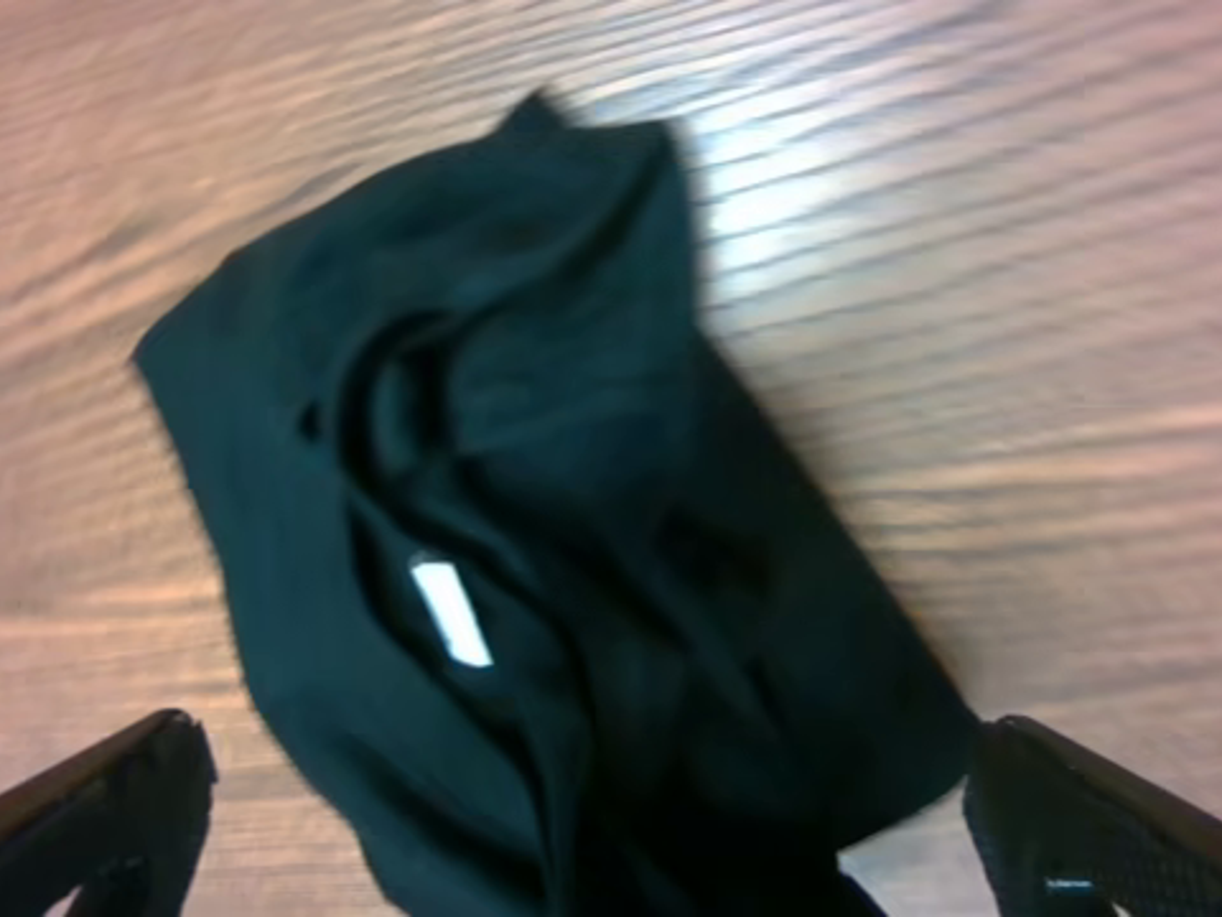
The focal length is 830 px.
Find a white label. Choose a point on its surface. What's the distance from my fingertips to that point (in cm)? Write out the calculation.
Where the fingertips would meet: pixel (586, 758), depth ≈ 9.5 cm
White label: pixel (434, 574), depth ≈ 24.6 cm
Ahead = object depth - fingertip depth = 24.6 - 9.5 = 15.1 cm
Right of the fingertips ≈ -4.6 cm
Down from the fingertips ≈ 0.1 cm
Total distance = √(ahead² + right² + down²) = √(15.1² + (-4.6)² + 0.1²) = 15.8 cm
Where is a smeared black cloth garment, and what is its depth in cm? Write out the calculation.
Position in the image: (446, 390)
Opposite edges: (271, 728), (790, 458)
Apparent size = √((790 - 271)² + (728 - 458)²) = 585 px
Physical size ≈ 18.8 cm
Depth = focal length × physical size / apparent size = 830 × 18.8 / 585 = 26.7 cm
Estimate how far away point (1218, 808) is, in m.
0.239
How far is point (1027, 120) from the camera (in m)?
0.220
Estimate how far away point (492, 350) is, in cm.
24.5
